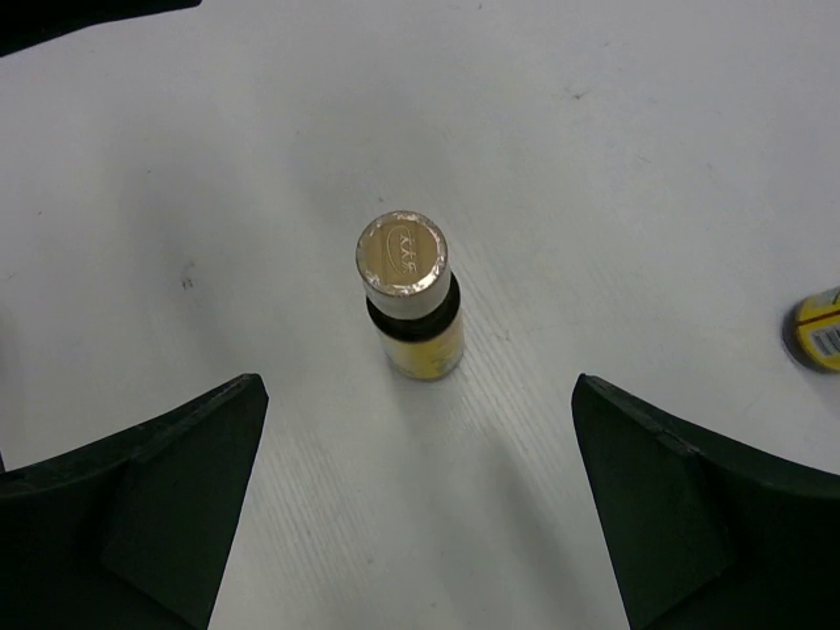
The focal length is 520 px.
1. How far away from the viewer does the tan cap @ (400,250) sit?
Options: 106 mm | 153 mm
153 mm
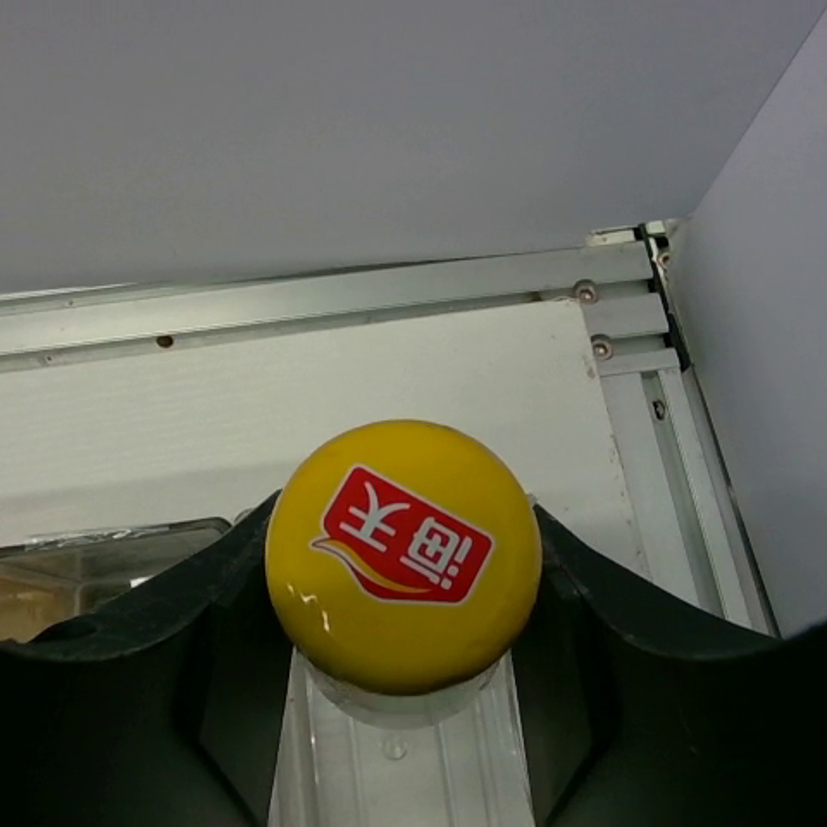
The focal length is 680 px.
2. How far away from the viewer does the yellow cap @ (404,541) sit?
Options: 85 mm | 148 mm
85 mm
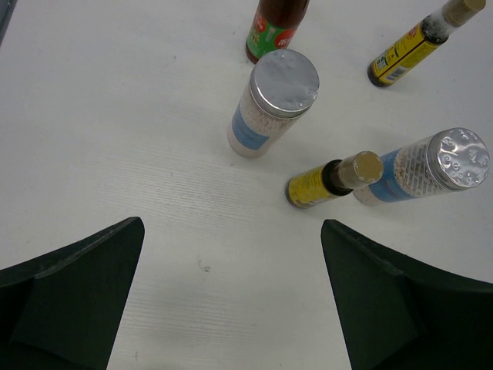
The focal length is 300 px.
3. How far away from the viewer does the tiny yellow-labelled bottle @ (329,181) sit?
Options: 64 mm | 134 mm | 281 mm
281 mm
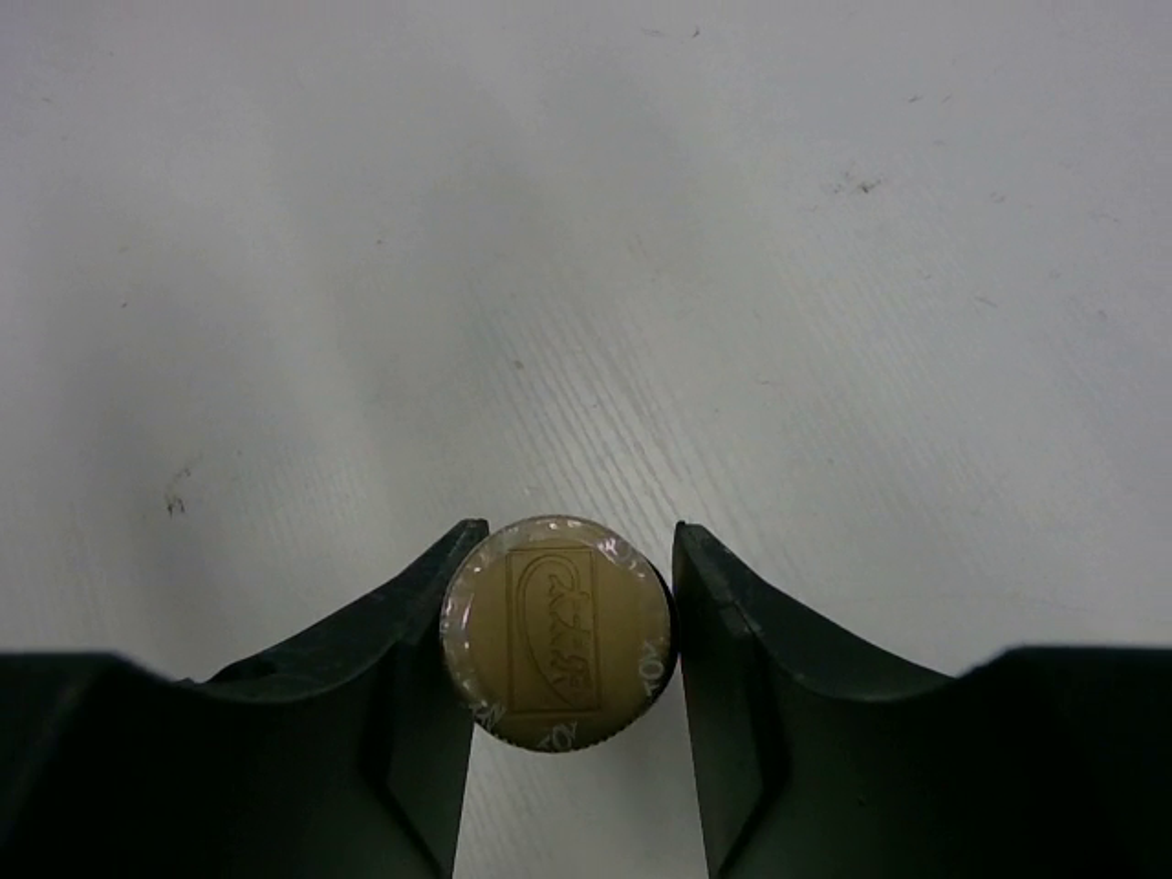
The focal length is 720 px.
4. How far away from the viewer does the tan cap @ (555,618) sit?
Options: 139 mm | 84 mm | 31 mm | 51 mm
84 mm
